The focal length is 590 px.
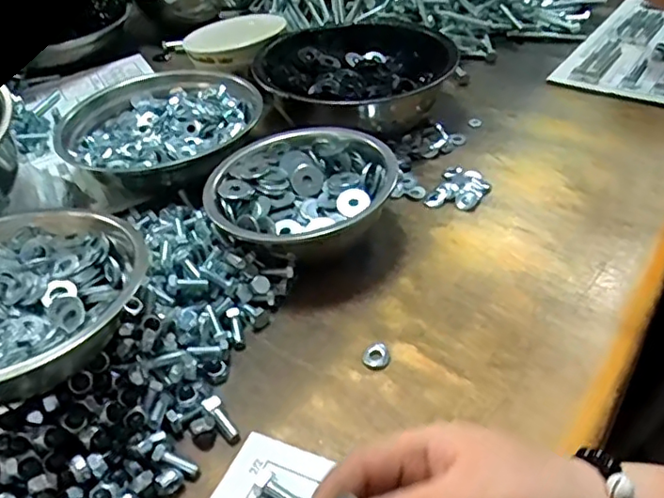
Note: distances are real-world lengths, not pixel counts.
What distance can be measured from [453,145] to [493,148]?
45 millimetres

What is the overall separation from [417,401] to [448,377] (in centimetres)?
3.3

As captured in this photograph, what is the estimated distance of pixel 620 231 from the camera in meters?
0.553

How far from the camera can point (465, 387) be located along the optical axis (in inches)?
17.11

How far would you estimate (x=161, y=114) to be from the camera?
0.719 metres

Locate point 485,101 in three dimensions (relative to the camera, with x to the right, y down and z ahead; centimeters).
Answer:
(20.0, -19.1, 77.0)

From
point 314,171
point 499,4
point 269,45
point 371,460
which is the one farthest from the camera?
point 499,4

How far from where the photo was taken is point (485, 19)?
0.907 metres

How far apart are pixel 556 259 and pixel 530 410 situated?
0.556ft

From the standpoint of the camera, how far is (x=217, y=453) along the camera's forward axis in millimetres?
408

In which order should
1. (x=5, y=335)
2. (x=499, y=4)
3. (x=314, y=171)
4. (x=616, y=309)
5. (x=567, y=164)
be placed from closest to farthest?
(x=5, y=335), (x=616, y=309), (x=314, y=171), (x=567, y=164), (x=499, y=4)

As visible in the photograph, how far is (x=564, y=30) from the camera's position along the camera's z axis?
911 millimetres

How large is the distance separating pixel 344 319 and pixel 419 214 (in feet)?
0.512

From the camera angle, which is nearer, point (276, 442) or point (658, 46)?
point (276, 442)

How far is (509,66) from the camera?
850mm

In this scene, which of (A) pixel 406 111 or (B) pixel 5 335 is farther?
(A) pixel 406 111

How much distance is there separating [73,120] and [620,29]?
2.569 ft

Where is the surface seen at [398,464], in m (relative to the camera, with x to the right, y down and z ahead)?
(0.028, 0.091, 0.250)

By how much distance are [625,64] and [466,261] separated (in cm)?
48.0

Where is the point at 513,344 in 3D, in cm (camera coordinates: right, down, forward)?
(14.1, 7.4, 46.2)

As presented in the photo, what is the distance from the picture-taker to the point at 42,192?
1.941ft

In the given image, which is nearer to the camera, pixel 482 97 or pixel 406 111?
pixel 406 111

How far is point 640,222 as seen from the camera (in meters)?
0.562
